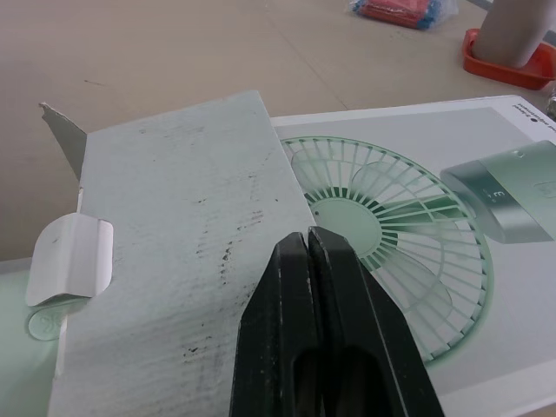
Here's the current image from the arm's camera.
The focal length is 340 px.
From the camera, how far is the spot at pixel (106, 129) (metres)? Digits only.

0.157

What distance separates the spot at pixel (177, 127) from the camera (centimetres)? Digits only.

15.2

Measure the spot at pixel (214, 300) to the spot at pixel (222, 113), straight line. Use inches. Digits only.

3.6

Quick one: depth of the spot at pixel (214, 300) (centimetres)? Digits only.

9.8

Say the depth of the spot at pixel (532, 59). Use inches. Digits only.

15.8

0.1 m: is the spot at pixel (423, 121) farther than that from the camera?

yes

